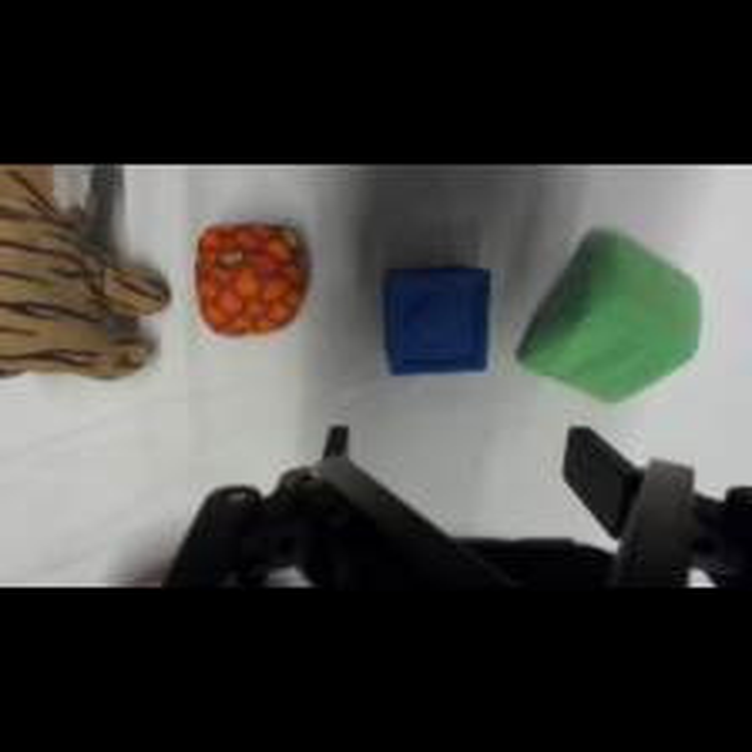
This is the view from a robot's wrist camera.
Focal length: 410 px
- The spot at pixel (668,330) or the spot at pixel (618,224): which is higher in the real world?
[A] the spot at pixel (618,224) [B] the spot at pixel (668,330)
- B
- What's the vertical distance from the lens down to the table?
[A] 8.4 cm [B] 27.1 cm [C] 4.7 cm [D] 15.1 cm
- B
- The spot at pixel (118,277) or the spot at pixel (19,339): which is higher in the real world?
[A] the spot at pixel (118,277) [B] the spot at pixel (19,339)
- B
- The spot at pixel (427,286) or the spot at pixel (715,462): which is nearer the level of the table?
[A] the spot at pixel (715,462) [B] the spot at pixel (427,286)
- A
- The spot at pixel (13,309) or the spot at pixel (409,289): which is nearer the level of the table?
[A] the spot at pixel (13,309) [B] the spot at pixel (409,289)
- B
